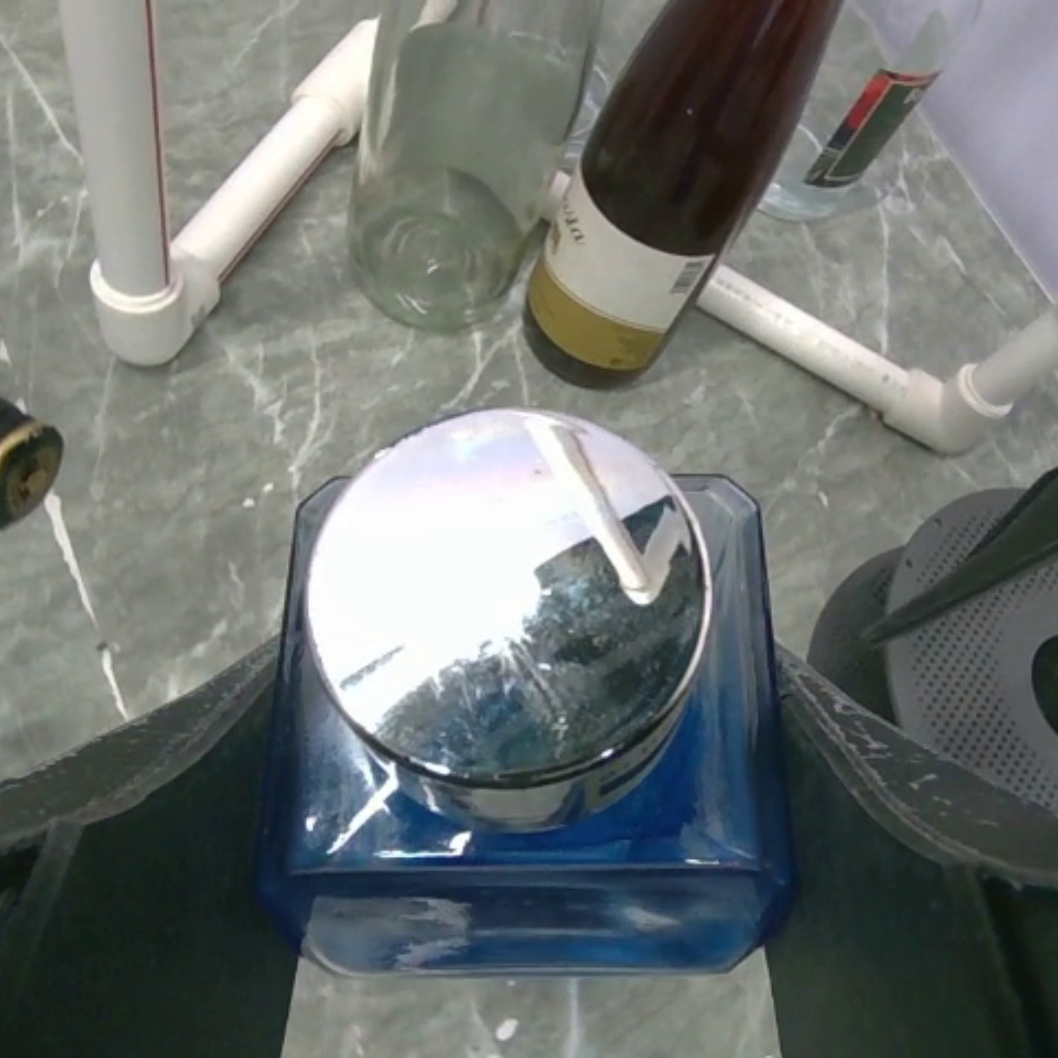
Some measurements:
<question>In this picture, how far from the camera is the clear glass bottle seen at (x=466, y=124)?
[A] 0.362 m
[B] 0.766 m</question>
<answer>A</answer>
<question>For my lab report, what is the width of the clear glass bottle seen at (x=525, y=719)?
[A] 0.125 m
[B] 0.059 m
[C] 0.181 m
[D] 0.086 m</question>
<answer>B</answer>
